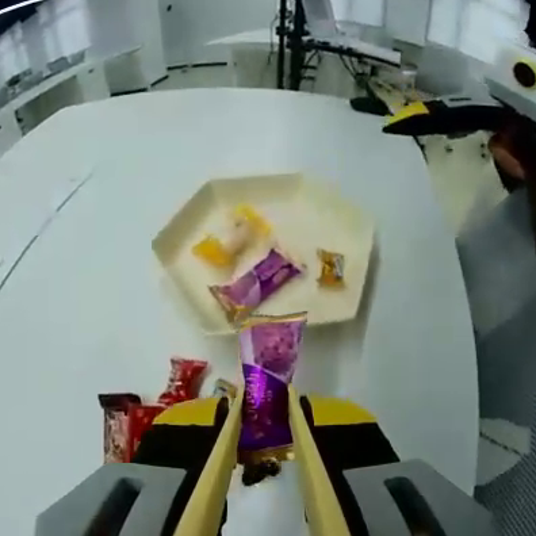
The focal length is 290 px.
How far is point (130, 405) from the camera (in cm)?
18.2
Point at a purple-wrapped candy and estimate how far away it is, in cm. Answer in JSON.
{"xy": [240, 298], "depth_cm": 24.1}
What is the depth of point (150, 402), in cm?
20.4
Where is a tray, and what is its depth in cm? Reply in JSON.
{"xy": [306, 210], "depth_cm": 32.8}
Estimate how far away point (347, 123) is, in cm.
50.8
